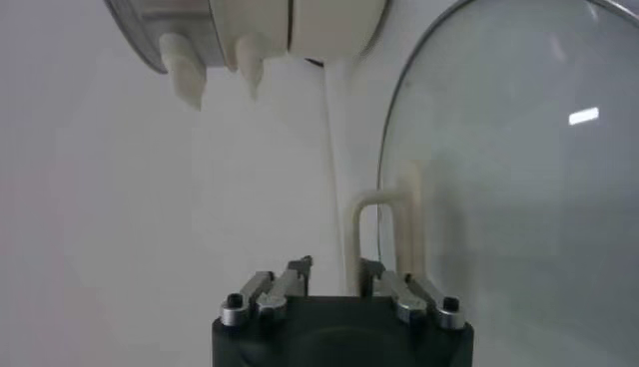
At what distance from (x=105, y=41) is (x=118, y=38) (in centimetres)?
2.2

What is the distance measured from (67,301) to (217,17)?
1.764ft

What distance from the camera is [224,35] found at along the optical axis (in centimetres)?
27.3

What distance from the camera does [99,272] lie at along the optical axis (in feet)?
1.767

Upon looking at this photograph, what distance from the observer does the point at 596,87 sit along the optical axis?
120mm

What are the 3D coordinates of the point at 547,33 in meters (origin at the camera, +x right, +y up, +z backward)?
(0.096, 0.064, -0.137)

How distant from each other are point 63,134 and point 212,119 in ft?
0.810

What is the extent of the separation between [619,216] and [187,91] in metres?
0.300

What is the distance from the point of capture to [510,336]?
177mm

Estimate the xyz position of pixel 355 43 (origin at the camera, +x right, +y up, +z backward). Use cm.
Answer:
(3.4, 13.6, -31.5)

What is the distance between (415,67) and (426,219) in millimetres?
118

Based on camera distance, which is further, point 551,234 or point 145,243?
point 145,243

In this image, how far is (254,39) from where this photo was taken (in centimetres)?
28.5

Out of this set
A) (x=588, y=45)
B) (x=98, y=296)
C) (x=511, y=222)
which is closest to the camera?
(x=588, y=45)

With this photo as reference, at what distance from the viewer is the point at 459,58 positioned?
196mm

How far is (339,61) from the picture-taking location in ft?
1.535

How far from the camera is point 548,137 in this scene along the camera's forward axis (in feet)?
0.466

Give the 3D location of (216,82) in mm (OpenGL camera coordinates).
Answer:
(-187, 182, -583)

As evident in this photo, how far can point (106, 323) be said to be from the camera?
0.533 metres

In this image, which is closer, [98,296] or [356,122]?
[356,122]

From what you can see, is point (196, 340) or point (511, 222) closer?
point (511, 222)

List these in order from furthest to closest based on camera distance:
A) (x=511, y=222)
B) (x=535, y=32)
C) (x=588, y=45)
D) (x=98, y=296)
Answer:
(x=98, y=296)
(x=511, y=222)
(x=535, y=32)
(x=588, y=45)

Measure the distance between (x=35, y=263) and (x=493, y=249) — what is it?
667 mm
